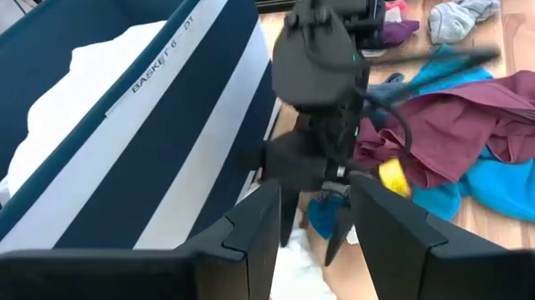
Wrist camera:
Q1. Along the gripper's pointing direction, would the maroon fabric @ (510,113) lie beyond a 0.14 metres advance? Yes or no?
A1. yes

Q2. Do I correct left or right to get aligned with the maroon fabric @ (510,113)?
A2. right

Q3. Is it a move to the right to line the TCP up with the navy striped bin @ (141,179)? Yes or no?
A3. no

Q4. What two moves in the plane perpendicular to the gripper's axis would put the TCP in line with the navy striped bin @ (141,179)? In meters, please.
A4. left: 0.132 metres and down: 0.056 metres

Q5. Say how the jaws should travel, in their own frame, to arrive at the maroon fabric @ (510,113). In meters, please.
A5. right: 0.235 metres, down: 0.028 metres and forward: 0.222 metres

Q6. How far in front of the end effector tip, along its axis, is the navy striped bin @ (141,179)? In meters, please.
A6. about 0.117 metres

